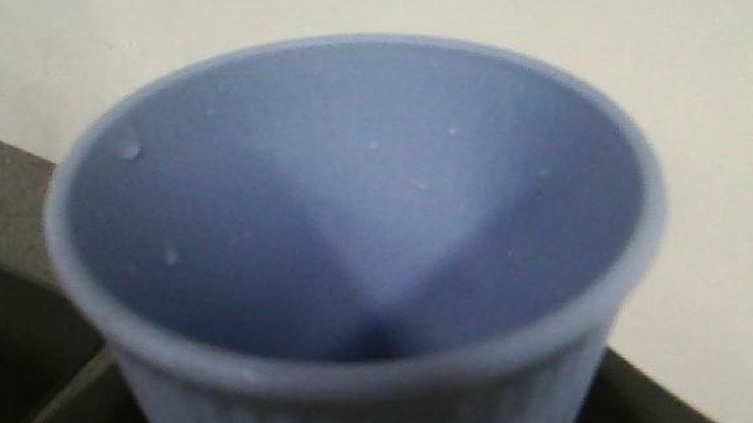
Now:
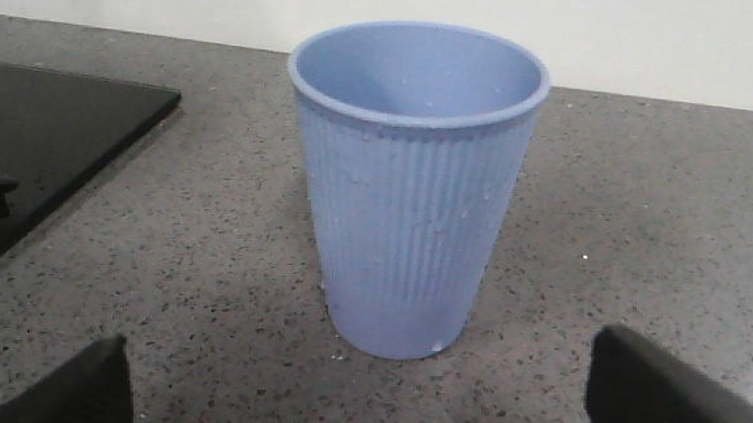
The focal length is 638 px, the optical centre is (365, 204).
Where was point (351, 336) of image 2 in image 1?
out of view
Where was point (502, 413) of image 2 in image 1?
out of view
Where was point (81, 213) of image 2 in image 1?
out of view
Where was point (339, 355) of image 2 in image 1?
out of view
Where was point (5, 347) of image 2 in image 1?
out of view
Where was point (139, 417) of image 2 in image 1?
on the gripper
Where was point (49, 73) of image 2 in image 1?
out of view
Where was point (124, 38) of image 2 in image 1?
hidden
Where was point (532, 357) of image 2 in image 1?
out of view
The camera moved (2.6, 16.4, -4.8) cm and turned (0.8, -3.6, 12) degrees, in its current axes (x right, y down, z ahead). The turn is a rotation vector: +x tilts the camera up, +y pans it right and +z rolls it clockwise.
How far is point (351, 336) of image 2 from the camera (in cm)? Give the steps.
Same point in image 1: out of view, so can't triangulate
Depth by eye ≈ 24.0 cm
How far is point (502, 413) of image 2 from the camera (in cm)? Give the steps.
Same point in image 1: out of view, so can't triangulate
Depth by eye ≈ 22.1 cm
